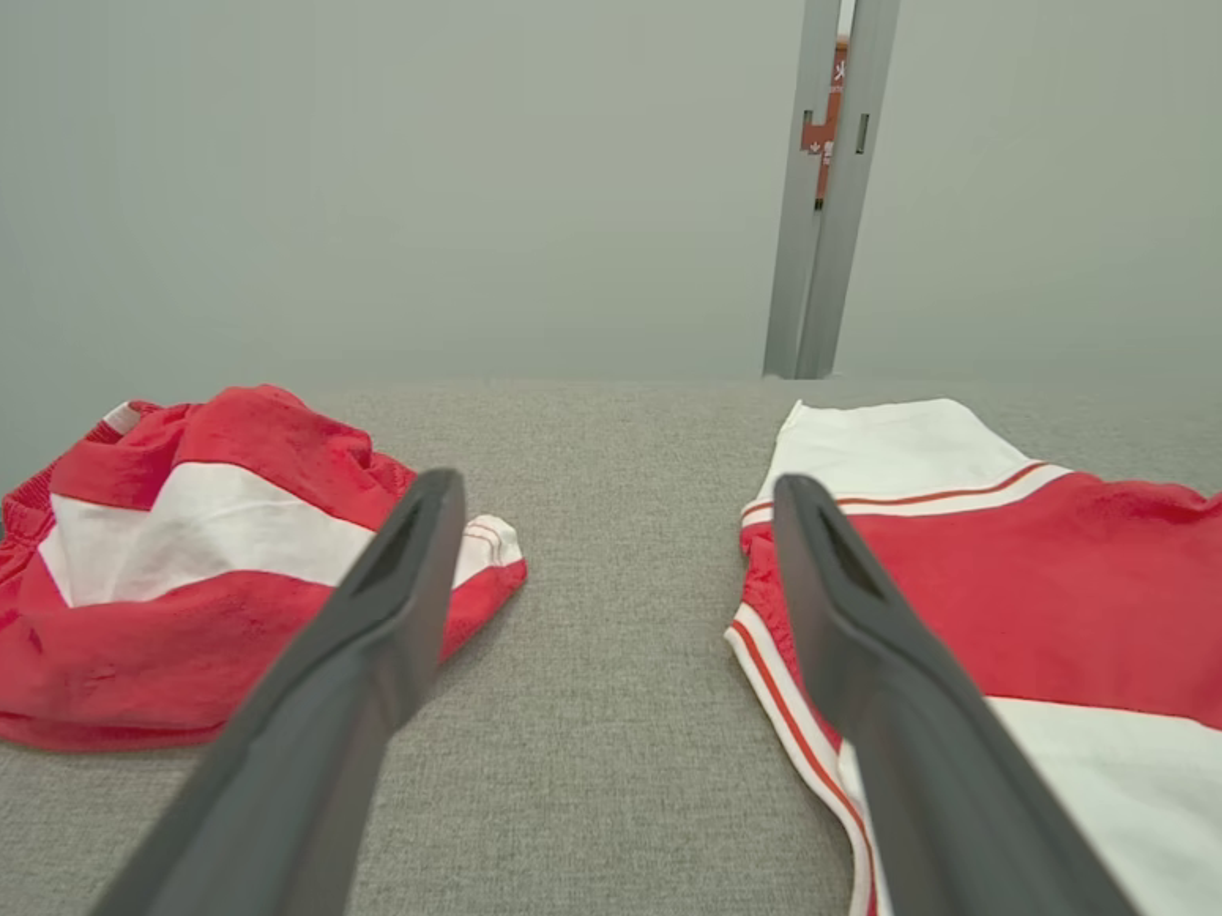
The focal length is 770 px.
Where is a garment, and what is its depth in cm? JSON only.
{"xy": [191, 525], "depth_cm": 23.1}
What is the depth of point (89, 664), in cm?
22.3
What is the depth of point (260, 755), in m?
0.066
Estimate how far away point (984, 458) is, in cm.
36.4
